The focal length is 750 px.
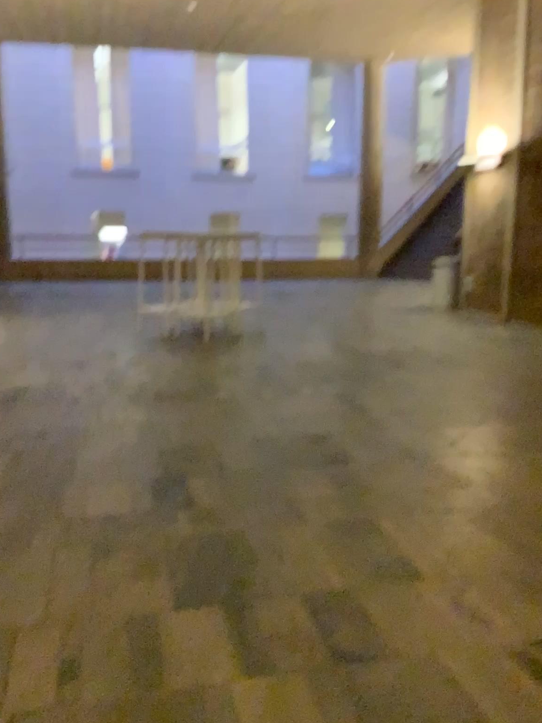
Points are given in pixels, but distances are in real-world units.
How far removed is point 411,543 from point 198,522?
97cm

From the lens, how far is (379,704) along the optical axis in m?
2.13

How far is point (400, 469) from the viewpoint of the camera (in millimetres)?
4202

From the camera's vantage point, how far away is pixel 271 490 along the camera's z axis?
3.89 metres

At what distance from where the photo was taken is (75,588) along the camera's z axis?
111 inches

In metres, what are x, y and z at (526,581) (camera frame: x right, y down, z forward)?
(0.99, 0.85, 2.90)

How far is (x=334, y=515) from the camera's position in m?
3.56

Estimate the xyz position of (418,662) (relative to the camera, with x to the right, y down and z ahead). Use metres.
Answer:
(0.46, 0.94, 2.34)

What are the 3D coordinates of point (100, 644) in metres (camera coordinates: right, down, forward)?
(-0.56, 0.92, 2.45)

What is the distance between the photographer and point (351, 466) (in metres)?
4.26

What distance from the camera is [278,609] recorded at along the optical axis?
2.67 m

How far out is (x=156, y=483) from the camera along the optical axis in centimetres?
398

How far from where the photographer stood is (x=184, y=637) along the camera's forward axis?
249cm
